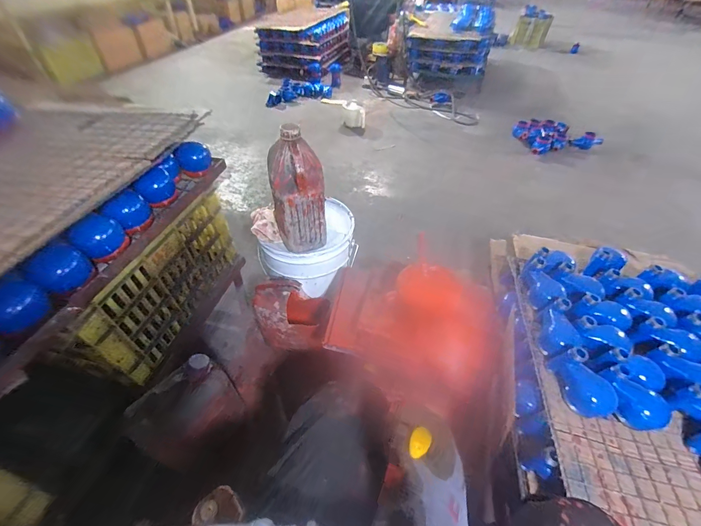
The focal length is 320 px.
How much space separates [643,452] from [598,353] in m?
0.202

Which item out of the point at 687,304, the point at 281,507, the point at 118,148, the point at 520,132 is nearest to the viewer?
the point at 281,507

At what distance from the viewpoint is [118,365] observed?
2.222 ft

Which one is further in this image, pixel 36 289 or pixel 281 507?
pixel 36 289

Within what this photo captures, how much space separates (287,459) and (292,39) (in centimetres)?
266.4

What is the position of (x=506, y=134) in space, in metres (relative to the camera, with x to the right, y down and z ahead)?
(1.029, -0.848, 2.086)

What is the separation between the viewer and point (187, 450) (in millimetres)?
682

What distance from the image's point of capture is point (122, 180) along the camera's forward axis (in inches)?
24.51

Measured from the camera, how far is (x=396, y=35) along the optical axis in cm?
231.0

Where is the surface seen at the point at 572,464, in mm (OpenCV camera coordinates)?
(430, 389, 614)

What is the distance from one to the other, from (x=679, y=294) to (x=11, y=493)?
1.445 meters

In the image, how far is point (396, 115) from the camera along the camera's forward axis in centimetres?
218.9

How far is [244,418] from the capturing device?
2.955 feet

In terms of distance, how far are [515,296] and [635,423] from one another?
0.372m

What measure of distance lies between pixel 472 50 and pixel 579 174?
118.4cm

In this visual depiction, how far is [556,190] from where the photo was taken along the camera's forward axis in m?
1.738

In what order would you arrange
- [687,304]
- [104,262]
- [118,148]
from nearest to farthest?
1. [104,262]
2. [118,148]
3. [687,304]

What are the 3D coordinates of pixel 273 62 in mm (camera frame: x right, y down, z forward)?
(-600, -1557, 2466)

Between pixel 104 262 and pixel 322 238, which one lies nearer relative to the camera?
pixel 104 262

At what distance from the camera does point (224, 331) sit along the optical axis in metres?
1.028

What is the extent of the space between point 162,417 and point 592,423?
0.896 metres

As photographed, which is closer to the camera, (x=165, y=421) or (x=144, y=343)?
(x=165, y=421)

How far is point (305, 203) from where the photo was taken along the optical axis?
28.34 inches
